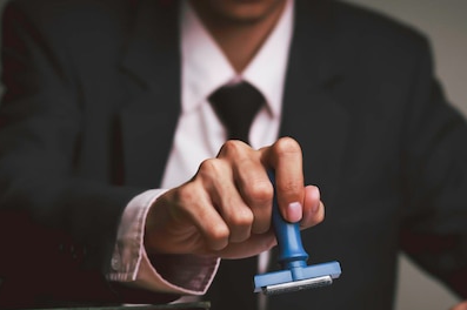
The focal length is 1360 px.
> Do you think the black necktie located at 244,270 or the shirt cuff located at 144,267 is closer to the camera?
The shirt cuff.
> If you measured straight from the black necktie located at 244,270 to the shirt cuff located at 144,267 with a ruler, what would you get? Report lengths in feet.
~1.8ft.
